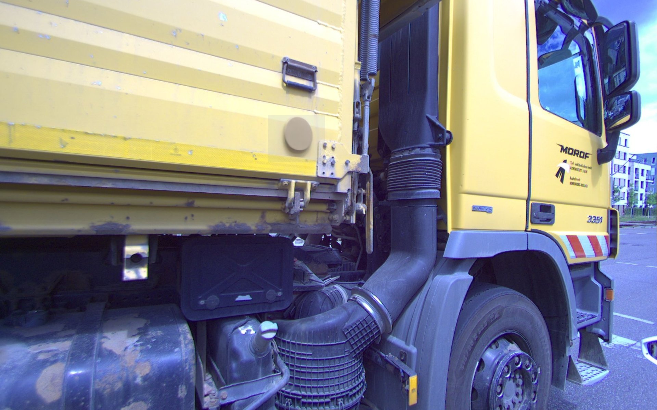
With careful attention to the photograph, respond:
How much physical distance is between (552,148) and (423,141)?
3.26ft

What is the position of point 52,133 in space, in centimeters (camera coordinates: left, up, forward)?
(87, 22, 106)

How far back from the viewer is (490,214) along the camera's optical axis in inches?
69.3

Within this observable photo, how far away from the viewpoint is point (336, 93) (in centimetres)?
124

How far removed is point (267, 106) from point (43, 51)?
2.33ft

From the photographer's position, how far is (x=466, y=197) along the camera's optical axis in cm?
144

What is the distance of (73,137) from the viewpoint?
3.52 ft

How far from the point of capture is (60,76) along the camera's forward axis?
1036 millimetres

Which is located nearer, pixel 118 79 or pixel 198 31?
pixel 198 31

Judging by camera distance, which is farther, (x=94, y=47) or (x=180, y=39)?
(x=94, y=47)

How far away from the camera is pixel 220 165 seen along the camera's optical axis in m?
1.37

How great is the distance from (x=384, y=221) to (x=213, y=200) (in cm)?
110

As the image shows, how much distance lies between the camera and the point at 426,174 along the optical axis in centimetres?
156

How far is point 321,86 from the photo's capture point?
1241 mm

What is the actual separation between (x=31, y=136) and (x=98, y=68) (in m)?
0.29

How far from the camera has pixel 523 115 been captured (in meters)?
1.77

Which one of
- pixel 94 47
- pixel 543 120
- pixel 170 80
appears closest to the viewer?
pixel 94 47

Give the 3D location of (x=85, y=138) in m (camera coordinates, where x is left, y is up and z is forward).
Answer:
(0.80, 0.21, 1.10)

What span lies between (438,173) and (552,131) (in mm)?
953

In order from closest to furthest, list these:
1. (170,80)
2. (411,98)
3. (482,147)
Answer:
(170,80) < (482,147) < (411,98)

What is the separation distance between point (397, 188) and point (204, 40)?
1.03 metres

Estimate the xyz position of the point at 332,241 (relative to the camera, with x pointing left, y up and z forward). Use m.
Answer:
(-0.02, -0.29, 3.01)

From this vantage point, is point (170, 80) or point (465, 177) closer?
point (170, 80)
